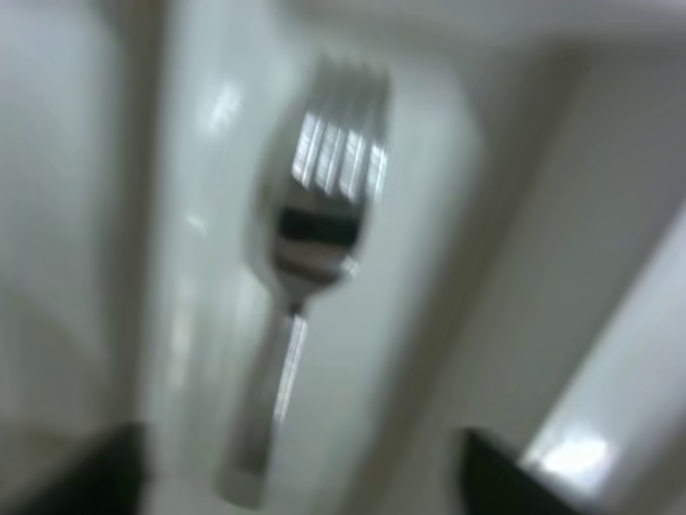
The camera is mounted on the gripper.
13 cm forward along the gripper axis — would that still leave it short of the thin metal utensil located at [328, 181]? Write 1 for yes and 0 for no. 0
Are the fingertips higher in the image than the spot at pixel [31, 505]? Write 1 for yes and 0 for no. 1
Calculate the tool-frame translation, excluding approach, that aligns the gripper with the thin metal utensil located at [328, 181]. 0.9 cm to the right, 3.5 cm up
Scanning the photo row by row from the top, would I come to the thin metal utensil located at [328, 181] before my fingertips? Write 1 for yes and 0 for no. 1
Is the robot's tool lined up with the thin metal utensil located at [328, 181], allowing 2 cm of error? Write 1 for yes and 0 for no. 0
